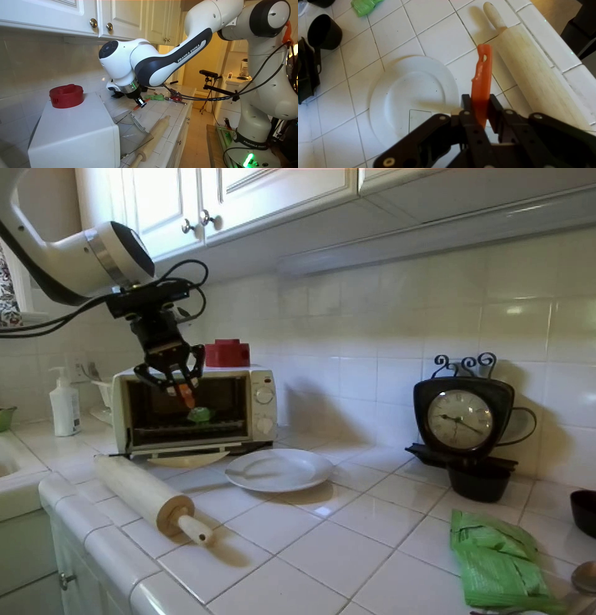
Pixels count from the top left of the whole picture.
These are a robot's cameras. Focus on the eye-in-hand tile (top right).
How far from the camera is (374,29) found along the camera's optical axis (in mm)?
480

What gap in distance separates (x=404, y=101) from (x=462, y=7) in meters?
0.26

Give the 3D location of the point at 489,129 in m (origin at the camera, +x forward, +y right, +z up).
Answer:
(0.318, 0.076, -0.081)

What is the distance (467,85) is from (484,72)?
0.645 ft

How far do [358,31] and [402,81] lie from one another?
237mm

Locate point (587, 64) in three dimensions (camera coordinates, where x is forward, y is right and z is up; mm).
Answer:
(1118, 911, 135)

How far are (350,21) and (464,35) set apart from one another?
370 millimetres

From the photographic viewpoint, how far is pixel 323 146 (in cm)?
43.3

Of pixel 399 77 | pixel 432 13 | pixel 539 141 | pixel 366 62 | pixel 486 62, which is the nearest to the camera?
pixel 539 141

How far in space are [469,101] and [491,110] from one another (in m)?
0.02

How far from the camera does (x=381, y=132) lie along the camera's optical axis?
0.37 metres

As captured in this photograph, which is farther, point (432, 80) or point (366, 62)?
point (366, 62)

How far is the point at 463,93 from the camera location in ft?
1.16

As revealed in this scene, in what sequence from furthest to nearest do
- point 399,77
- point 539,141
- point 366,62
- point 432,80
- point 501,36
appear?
point 366,62
point 399,77
point 432,80
point 501,36
point 539,141

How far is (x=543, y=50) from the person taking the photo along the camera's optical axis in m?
0.33

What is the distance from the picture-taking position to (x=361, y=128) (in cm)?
41.1

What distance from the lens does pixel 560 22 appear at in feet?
4.32

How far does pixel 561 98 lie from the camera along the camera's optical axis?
24.7 centimetres

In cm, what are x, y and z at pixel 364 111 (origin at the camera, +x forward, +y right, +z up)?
(42.0, -20.6, -6.4)

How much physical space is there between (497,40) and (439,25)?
16.5cm

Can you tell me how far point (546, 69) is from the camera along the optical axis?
0.26 metres

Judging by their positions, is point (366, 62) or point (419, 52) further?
point (366, 62)

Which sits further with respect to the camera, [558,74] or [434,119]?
[558,74]
